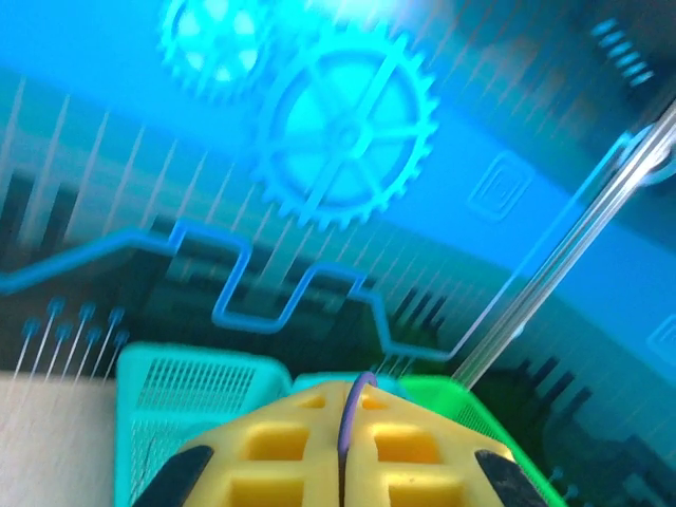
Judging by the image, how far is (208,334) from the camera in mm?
658

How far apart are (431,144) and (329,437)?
61.9 centimetres

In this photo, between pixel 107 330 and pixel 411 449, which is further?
pixel 107 330

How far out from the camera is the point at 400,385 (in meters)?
0.825

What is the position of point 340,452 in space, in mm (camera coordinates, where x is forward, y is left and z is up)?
(63, 0, -31)

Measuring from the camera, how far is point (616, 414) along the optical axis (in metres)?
0.764

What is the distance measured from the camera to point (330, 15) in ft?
1.580

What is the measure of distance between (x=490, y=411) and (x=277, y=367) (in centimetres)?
56.5

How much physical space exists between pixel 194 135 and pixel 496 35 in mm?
440

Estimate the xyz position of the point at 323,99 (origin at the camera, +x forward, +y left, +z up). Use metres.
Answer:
(0.534, 0.018, 0.199)

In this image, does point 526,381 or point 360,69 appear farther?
point 526,381

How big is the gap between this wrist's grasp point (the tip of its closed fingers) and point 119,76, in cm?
46.8

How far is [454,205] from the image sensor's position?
723 mm

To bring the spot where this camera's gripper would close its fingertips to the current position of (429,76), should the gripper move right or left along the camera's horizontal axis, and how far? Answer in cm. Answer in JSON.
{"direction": "right", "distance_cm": 12.7}

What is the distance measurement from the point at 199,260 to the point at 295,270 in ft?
0.498

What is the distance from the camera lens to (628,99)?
2.439 ft

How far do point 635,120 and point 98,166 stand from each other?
0.913m

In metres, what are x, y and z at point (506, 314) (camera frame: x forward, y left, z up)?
(0.961, -0.395, -0.144)

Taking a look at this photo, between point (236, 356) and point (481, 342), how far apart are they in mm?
614

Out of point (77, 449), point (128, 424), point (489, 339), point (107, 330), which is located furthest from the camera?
point (489, 339)

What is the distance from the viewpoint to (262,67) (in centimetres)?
48.3

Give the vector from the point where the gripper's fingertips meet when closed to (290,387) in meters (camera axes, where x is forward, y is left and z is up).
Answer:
(0.577, 0.078, -0.185)

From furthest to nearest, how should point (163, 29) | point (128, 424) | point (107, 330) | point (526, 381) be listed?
point (526, 381) > point (107, 330) > point (128, 424) > point (163, 29)

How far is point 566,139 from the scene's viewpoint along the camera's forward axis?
739mm

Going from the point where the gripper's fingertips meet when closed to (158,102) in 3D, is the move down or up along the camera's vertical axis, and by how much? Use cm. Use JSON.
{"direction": "up", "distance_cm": 20.4}

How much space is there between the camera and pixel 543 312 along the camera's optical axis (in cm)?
92.0

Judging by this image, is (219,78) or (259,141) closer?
(219,78)
